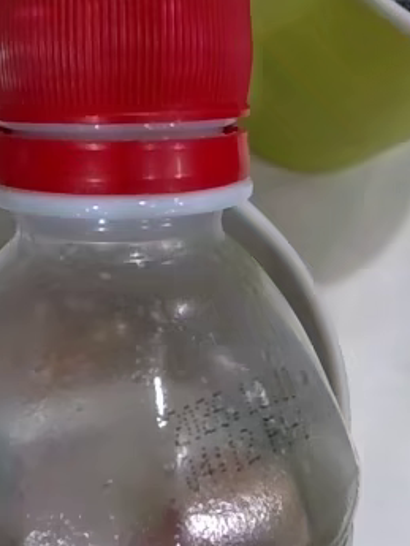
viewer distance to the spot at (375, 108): 13.0 inches.
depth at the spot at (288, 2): 11.7 inches.
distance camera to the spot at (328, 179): 19.3 inches.
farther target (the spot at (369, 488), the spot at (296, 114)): The spot at (369, 488).
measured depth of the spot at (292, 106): 14.7 inches.
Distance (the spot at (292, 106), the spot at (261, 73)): 1.0 inches.
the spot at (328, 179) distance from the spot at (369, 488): 9.2 inches.
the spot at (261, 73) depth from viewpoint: 14.6 inches.
